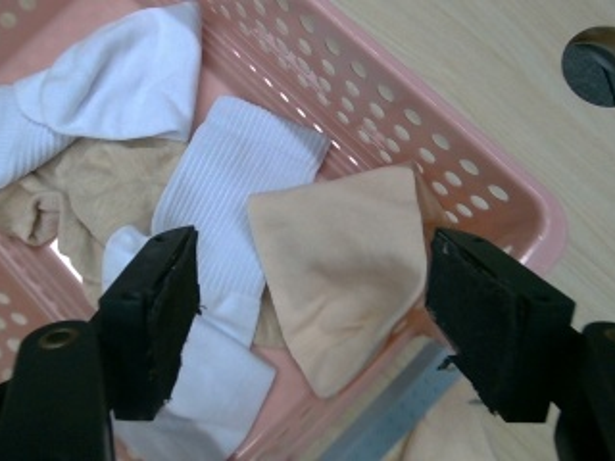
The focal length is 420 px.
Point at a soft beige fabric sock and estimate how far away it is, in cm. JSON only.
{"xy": [337, 229], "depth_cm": 18.5}
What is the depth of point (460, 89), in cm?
24.1
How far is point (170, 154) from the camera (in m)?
0.230
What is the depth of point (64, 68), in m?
0.226
